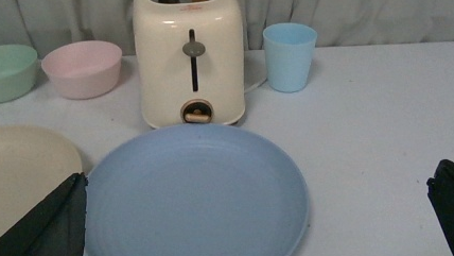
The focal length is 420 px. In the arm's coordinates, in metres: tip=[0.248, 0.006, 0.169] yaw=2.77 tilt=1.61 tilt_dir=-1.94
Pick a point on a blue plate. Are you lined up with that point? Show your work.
Blue plate: pixel (196, 208)
Going straight down, the gripper lands: below the image
Offset right in the image ≈ -0.028 m
Offset up in the image ≈ 0.242 m
Image right, in the arm's axes = (cos(yaw), sin(yaw)) = (cos(2.77), sin(2.77)) = (-0.932, 0.363)
Image up, in the arm's axes = (-sin(yaw), cos(yaw)) = (-0.363, -0.932)
Move = offset right × image right + offset up × image up = -0.028 × (-0.932, 0.363) + 0.242 × (-0.363, -0.932) = (-0.062, -0.236) m
New position = tip + move = (0.248, 0.006) + (-0.062, -0.236) = (0.186, -0.230) m
Length of the move = √((-0.062)² + (-0.236)²) = 0.244 m
Lined up (within 0.02 m)? 0.244 ≥ 0.02, so no
